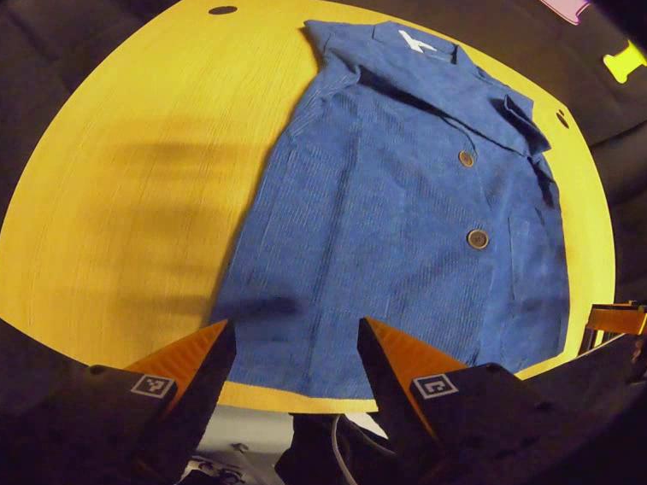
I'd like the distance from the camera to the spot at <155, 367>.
3.4 in
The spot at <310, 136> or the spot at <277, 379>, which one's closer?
The spot at <277, 379>
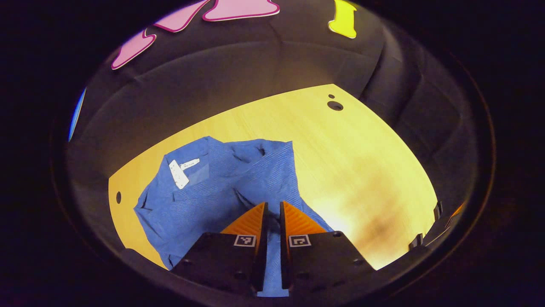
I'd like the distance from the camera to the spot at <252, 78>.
10.4 in
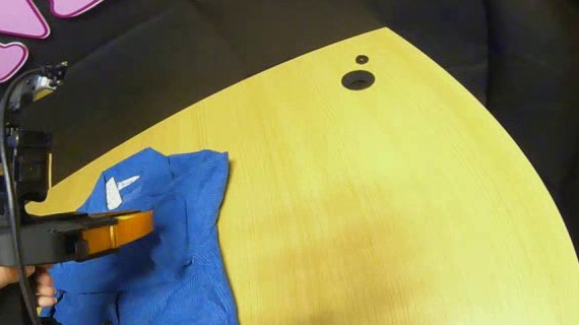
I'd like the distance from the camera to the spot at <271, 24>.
21.4 in
